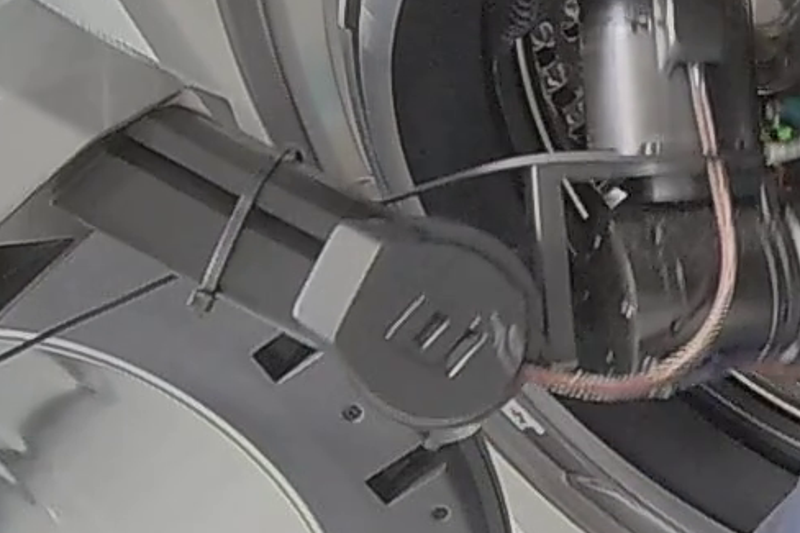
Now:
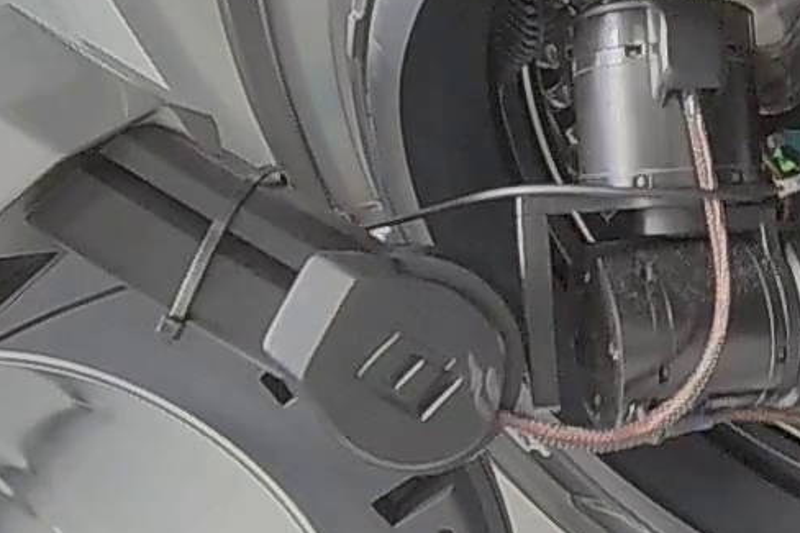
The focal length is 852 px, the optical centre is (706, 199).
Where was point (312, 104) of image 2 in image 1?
[306, 80]
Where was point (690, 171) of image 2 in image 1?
[694, 139]
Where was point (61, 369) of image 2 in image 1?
[69, 352]
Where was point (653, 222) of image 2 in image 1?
[659, 188]
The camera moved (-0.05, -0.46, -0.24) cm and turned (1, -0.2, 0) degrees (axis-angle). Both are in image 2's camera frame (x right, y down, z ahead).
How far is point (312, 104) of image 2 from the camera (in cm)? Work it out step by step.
In image 1: (306, 80)
Lens distortion: too large to triangulate
Estimated depth ≈ 31.4 cm
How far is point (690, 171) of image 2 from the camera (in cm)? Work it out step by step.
In image 1: (694, 139)
Lens distortion: small
With the camera's turn undone = (694, 139) rotated by (-1, 0.2, 0) degrees = (697, 154)
Shift in y = 154 - 171 = -17 px
Pixels from centre = 154 - 199 = -45 px
Depth = (focal length × move down - pixels from centre × move ahead) / shift = (852 × (-0.46) - (-45) × (-0.24)) / (-17) = (-391.92 - 10.8) / (-17) = -402.72 / (-17) = 23.7 cm
